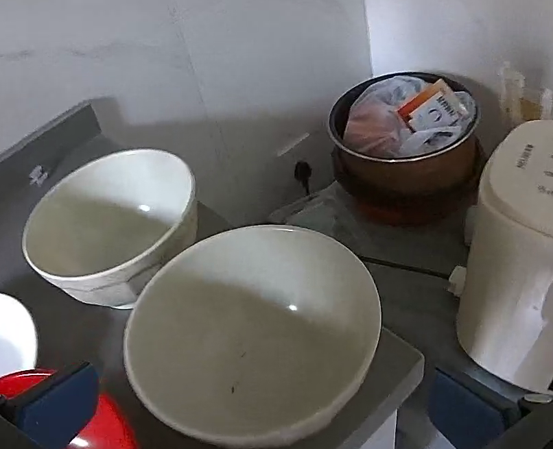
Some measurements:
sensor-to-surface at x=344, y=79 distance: 0.975m
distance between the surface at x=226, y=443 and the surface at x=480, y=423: 0.179m
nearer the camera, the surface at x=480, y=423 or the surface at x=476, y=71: the surface at x=480, y=423
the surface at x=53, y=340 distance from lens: 0.409m
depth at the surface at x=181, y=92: 0.734m
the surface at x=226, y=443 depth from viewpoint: 0.246m
